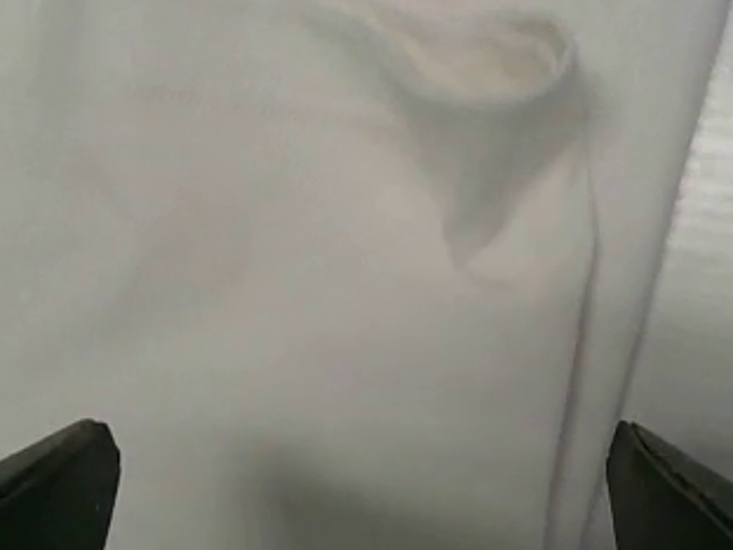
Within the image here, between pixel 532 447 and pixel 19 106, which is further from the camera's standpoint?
pixel 19 106

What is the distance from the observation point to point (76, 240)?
241 millimetres

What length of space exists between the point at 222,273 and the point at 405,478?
2.65 inches

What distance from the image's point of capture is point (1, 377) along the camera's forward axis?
0.815 ft

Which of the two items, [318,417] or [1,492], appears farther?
[318,417]

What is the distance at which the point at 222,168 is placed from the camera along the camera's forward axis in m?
0.229

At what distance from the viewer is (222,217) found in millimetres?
229

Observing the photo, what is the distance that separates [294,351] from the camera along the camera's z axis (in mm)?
224

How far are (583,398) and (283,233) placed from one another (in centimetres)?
8.1

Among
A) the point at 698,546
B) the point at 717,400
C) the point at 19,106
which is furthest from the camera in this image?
the point at 19,106

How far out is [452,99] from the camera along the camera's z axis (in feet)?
0.696

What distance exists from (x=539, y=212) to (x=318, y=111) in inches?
2.27

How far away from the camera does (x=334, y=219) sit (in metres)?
0.221

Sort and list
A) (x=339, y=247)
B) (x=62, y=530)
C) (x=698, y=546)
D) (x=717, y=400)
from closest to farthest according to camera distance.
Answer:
(x=698, y=546) → (x=62, y=530) → (x=717, y=400) → (x=339, y=247)

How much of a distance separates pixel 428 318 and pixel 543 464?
0.043 metres

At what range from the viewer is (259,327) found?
0.227 m

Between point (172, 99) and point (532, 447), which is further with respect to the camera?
point (172, 99)

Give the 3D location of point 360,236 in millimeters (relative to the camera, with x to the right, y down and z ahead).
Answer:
(-1, -9, 219)

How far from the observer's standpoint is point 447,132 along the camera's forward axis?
212 millimetres

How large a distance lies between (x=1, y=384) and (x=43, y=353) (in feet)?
0.053

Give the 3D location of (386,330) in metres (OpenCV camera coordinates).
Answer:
(0.005, 0.013, 0.217)

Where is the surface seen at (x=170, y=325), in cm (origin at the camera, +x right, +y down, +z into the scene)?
(-4.9, 1.3, 23.4)

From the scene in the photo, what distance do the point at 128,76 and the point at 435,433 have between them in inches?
4.61
